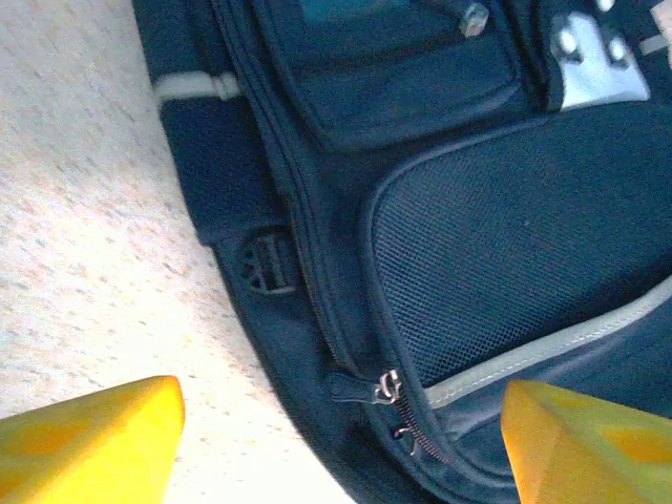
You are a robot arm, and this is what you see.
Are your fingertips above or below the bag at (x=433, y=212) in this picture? below
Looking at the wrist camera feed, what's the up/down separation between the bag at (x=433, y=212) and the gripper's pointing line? 5 mm up
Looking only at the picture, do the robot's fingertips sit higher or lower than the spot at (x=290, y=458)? higher
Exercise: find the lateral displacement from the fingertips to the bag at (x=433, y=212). 41 mm right
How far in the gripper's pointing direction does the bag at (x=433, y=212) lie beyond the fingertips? 106 mm
